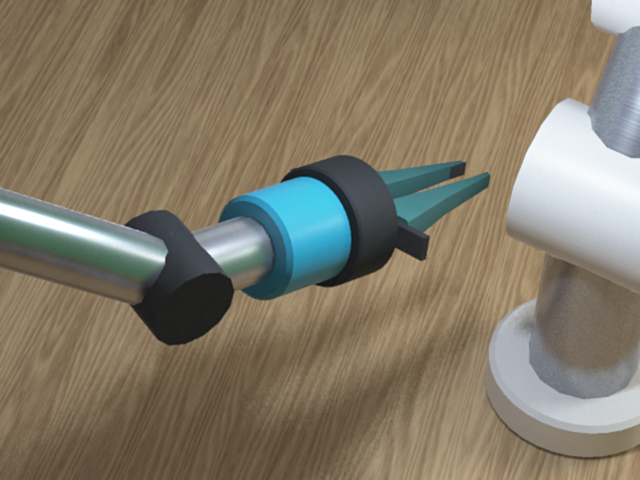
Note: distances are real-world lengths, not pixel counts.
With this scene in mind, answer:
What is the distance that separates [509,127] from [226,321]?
32.8 centimetres

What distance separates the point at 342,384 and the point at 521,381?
13.6 centimetres

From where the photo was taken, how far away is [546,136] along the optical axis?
1495 millimetres

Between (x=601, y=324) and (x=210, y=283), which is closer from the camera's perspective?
(x=210, y=283)

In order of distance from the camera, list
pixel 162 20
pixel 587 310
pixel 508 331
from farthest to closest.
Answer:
pixel 162 20 > pixel 508 331 > pixel 587 310

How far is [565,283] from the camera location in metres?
1.545

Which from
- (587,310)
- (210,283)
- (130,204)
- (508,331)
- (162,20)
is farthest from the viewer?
(162,20)

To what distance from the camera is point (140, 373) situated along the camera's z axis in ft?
5.429

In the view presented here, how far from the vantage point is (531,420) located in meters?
1.607

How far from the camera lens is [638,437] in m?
1.619

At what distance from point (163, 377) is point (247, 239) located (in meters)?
0.340

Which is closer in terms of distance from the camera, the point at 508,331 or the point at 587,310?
the point at 587,310

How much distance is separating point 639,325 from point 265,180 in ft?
1.226

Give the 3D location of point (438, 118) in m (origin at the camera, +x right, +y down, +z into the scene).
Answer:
(0.100, -0.103, 1.870)

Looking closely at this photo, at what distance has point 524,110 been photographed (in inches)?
74.13

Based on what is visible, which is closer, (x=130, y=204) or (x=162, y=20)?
(x=130, y=204)

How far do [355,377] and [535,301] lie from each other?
149 millimetres

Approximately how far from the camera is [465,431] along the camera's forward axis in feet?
5.354

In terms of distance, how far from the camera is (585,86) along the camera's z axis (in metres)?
1.909

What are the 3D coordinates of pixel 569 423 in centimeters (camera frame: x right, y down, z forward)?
(18.0, 13.2, 159.7)

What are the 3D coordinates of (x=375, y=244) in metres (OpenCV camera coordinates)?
(0.035, 0.003, 1.390)

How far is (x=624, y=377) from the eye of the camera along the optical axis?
1612mm

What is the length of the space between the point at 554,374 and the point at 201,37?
1.646ft
